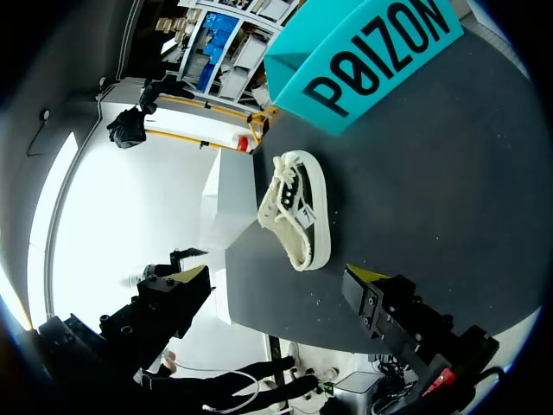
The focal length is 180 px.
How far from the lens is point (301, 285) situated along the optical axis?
37.1 cm

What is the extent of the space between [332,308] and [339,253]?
105mm

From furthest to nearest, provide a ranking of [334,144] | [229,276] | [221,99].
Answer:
[221,99]
[229,276]
[334,144]

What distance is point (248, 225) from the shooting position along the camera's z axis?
0.651 metres

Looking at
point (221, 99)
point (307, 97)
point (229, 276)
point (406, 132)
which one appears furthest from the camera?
point (221, 99)

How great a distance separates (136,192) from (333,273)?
1893 mm

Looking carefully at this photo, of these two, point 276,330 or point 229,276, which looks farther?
point 229,276

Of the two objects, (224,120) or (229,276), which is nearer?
(229,276)

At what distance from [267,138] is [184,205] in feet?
4.496

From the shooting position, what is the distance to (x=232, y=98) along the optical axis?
2.078m

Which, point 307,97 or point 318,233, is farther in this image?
point 318,233

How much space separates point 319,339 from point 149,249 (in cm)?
163.7

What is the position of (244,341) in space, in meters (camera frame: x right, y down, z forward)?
(-0.316, 1.341, 1.410)

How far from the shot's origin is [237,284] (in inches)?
27.43

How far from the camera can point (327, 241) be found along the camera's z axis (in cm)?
31.8

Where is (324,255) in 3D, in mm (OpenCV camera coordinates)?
(85, 91, 312)

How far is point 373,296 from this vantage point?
0.069 m

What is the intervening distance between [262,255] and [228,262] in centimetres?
35.5

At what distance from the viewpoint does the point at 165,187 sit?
5.277 feet

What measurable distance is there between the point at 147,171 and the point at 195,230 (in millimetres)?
835

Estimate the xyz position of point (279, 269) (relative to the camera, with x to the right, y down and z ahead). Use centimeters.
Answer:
(0.6, 16.6, 45.2)

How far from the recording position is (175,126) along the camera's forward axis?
1961 mm

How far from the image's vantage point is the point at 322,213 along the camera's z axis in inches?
12.97
